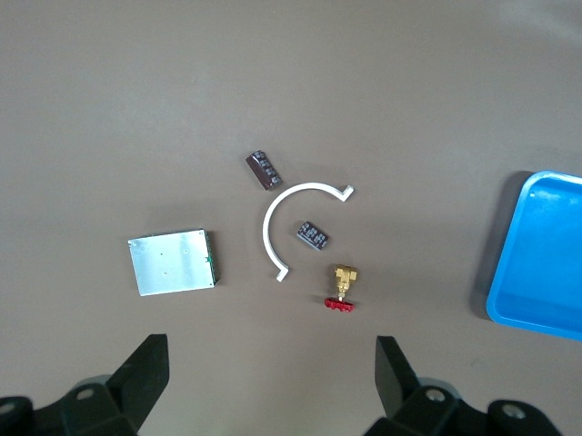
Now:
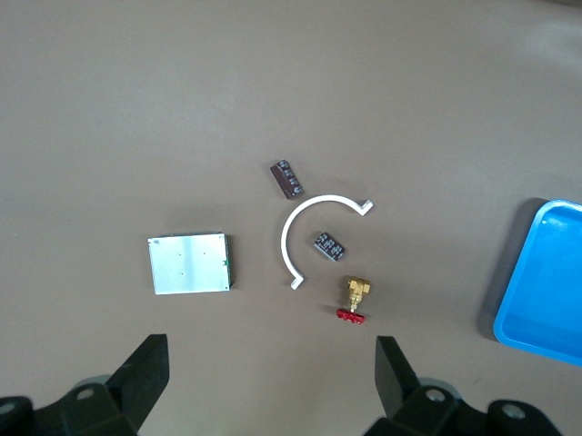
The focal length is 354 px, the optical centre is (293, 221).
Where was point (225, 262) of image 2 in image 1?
[207, 259]
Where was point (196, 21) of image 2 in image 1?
[159, 14]
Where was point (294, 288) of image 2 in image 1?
[279, 280]
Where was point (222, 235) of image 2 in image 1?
[202, 232]
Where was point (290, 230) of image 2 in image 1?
[271, 221]
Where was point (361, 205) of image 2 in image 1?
[342, 191]
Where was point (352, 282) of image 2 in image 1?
[338, 271]
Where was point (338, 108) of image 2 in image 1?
[311, 93]
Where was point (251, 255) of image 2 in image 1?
[234, 250]
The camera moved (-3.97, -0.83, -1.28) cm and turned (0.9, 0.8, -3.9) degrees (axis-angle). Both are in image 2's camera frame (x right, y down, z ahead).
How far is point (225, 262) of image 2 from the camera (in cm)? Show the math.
Same point in image 1: (207, 259)
Lens distortion: small
Without the rotation = (207, 259) rotated by (-0.9, -0.8, 3.9) degrees = (199, 259)
Disparity in x = 199 - 225 = -26 px
Pixels from centre = 199 - 293 = -94 px
Depth = (focal length * move right - pixels from centre * move ahead) / disparity = (354 * (-3.97) - (-94) * (-1.28)) / (-26) = (-1405.38 - 120.32) / (-26) = -1525.7 / (-26) = 58.7 cm
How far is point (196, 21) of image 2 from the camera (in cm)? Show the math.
Same point in image 1: (159, 14)
Lens distortion: small
Without the rotation = (159, 14) rotated by (-0.9, -0.8, 3.9) degrees = (169, 12)
Disparity in x = 169 - 196 = -27 px
Pixels from centre = 169 - 293 = -124 px
Depth = (focal length * move right - pixels from centre * move ahead) / disparity = (354 * (-3.97) - (-124) * (-1.28)) / (-27) = (-1405.38 - 158.72) / (-27) = -1564.1 / (-27) = 57.9 cm
